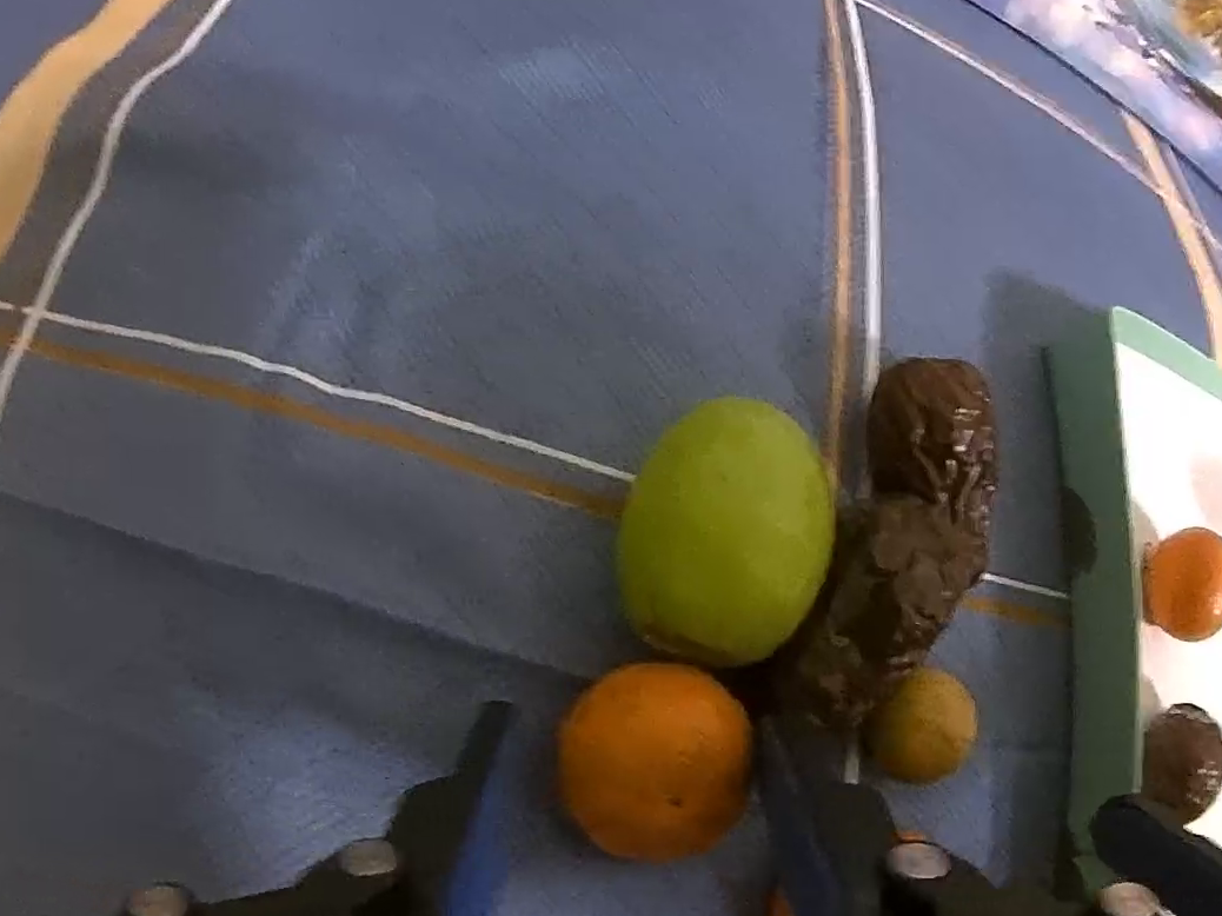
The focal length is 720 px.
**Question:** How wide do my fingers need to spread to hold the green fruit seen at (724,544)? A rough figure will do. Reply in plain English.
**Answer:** The breadth of the green fruit seen at (724,544) is about 4 centimeters.

